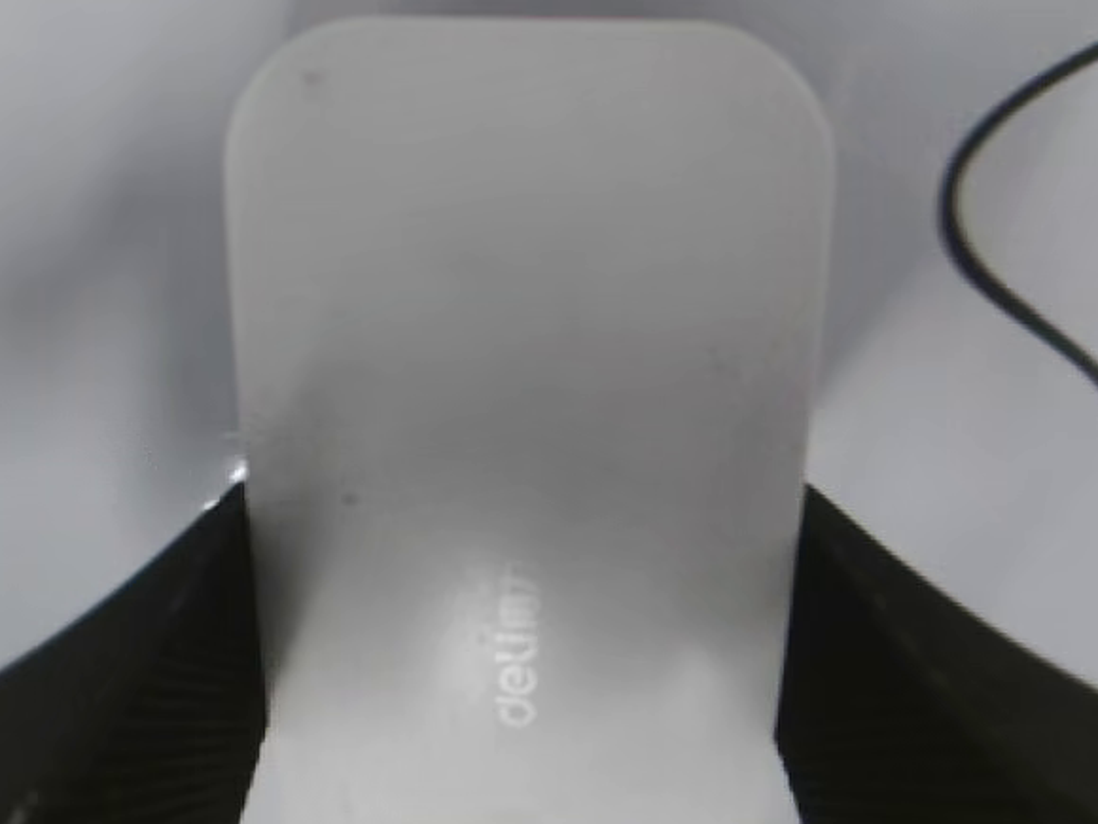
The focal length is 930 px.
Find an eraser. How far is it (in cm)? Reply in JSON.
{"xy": [523, 360], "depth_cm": 9.6}
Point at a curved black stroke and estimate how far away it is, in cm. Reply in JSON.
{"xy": [953, 209], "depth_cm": 14.0}
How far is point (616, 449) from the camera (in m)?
0.10
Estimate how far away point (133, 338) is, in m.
0.14
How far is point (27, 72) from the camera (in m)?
0.12
